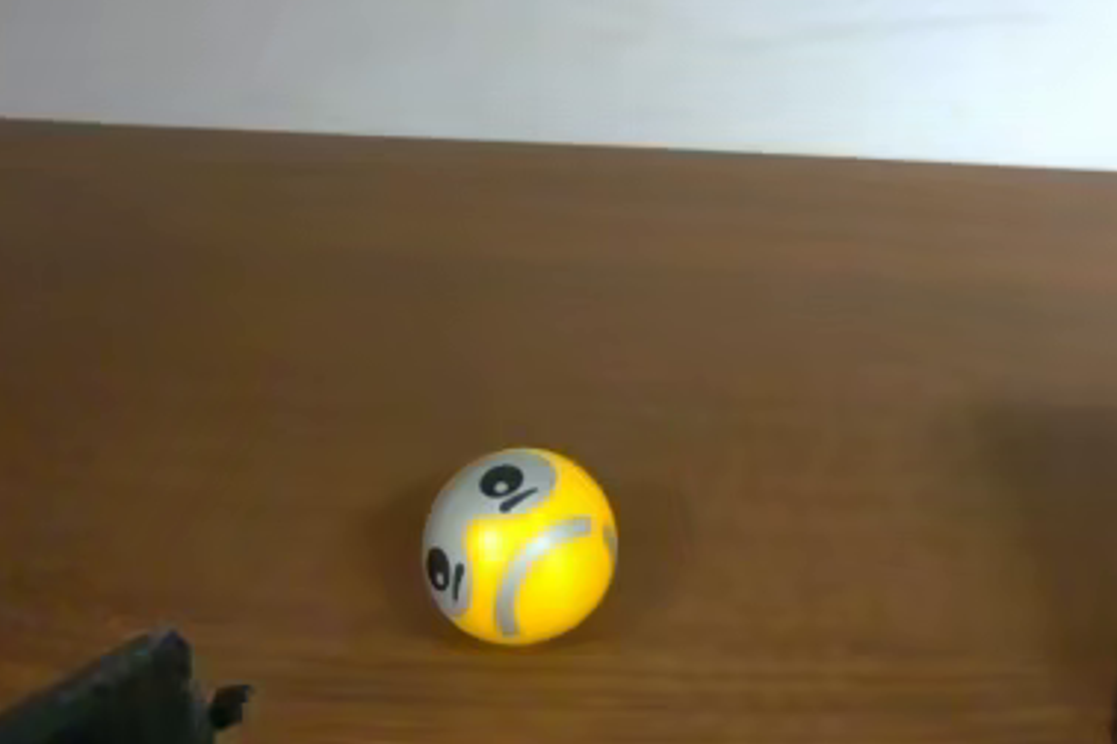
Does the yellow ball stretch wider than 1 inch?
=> Yes.
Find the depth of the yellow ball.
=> Approx. 10.6 inches.
